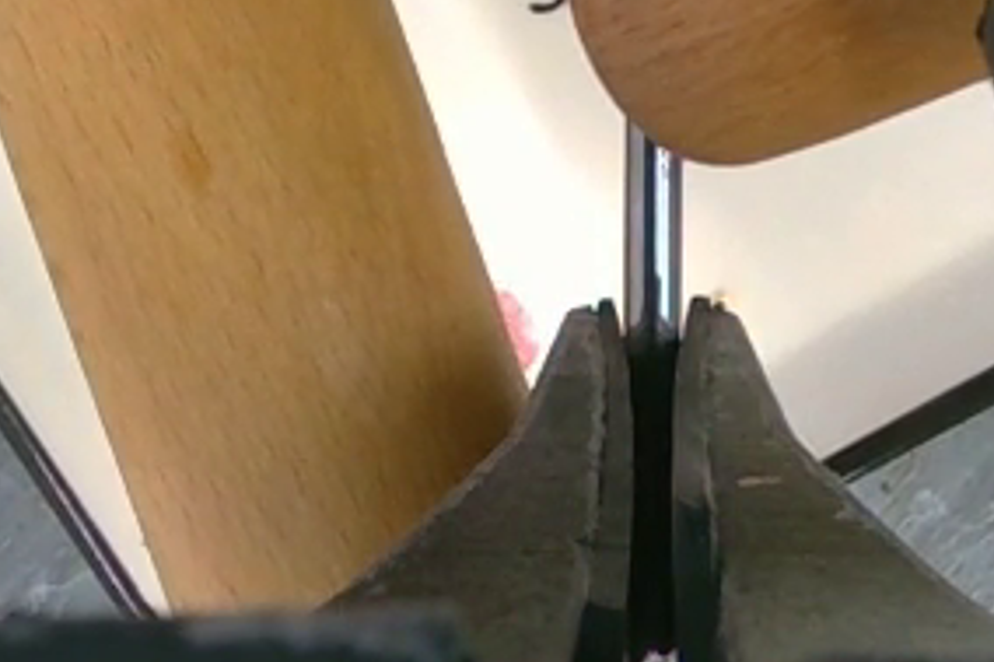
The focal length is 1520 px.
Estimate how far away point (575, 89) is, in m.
0.28
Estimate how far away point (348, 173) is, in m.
0.14
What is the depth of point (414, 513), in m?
0.13
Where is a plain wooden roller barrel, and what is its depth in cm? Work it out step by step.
Position in the image: (208, 120)
Edge pixels: (19, 188), (409, 50)
Apparent span = sqrt((409 - 19)^2 + (188 - 50)^2) = 414 px
True span ≈ 3.7 cm
Distance = focal length * true span / apparent span = 1520 * 3.7 / 414 = 13.6 cm
